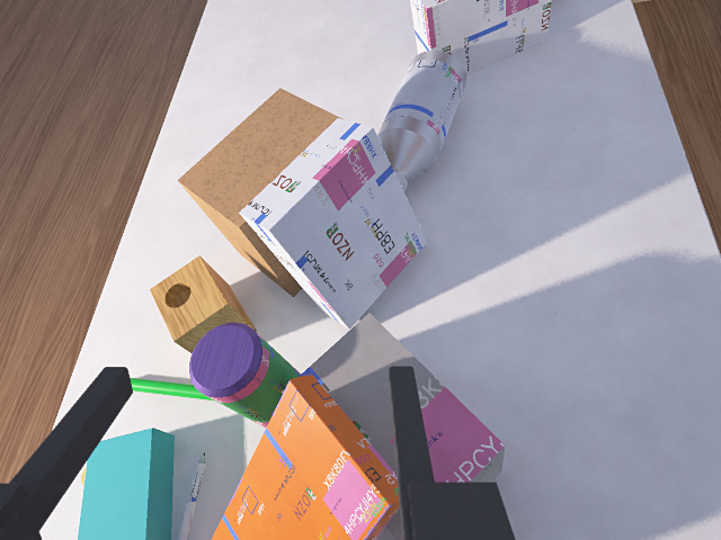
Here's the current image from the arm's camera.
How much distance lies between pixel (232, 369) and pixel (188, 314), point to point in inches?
Approx. 5.5 in.
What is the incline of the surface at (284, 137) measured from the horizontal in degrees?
Approx. 0 deg.
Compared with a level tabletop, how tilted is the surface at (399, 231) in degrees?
Approx. 76 deg.
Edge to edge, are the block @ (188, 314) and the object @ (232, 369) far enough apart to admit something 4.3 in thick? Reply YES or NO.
NO.
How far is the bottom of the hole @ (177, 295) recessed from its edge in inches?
Approx. 0.6 in.
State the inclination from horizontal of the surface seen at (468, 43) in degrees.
Approx. 90 deg.
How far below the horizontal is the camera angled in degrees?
Approx. 57 deg.
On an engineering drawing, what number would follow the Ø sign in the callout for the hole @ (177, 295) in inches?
Approx. 1.0 in.
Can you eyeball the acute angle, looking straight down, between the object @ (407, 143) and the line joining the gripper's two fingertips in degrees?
Approx. 69 deg.
